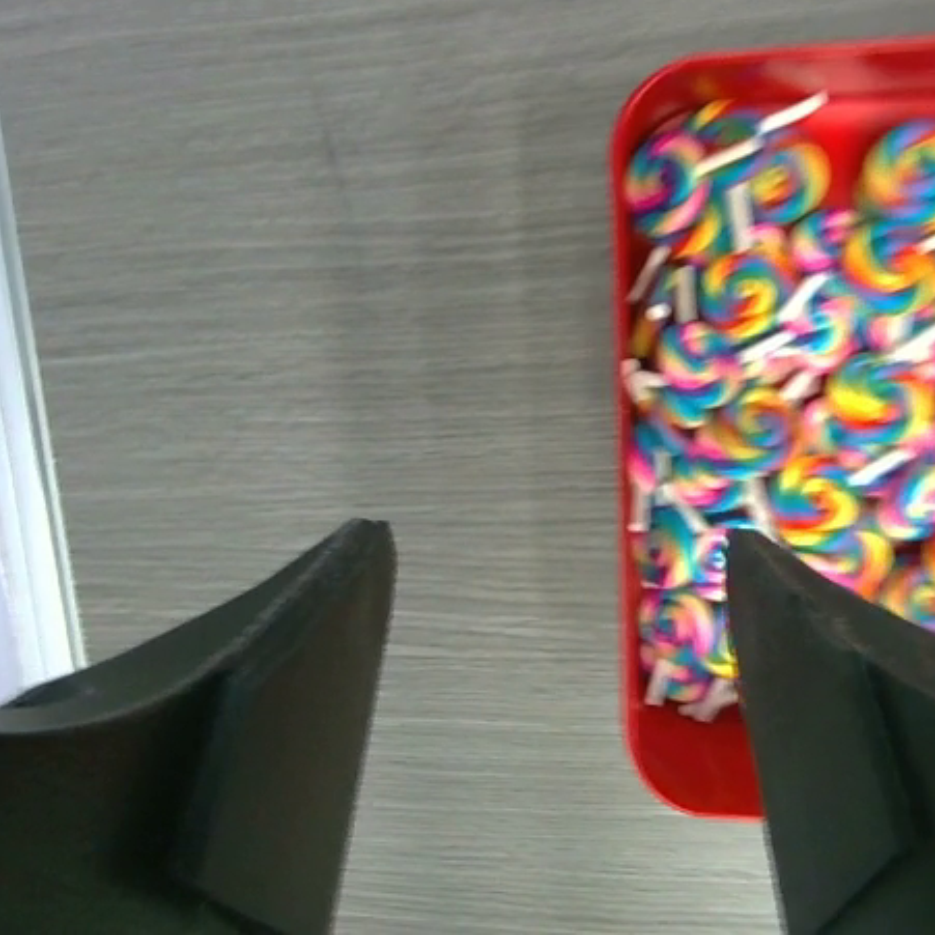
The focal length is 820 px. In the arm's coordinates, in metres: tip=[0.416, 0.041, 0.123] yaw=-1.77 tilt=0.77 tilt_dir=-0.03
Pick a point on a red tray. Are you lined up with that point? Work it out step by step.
Red tray: pixel (681, 780)
Going straight down, the gripper lands at: (613, 461)
Error right in the image: about 0.023 m
Error up in the image: about -0.081 m
Image right, in the arm's axes = (cos(yaw), sin(yaw)) = (cos(-1.77), sin(-1.77)) = (-0.198, -0.980)
Image up, in the arm's axes = (-sin(yaw), cos(yaw)) = (0.980, -0.198)
Move = error right * image right + error up * image up = 0.023 * (-0.198, -0.980) + (-0.081) * (0.980, -0.198) = (-0.084, -0.007) m
Goal = tip + move = (0.416, 0.041) + (-0.084, -0.007) = (0.332, 0.034) m
Distance to move = sqrt((-0.084)^2 + (-0.007)^2) = 0.084 m
Lined up (within 0.02 m)? 0.084 >= 0.02, so no
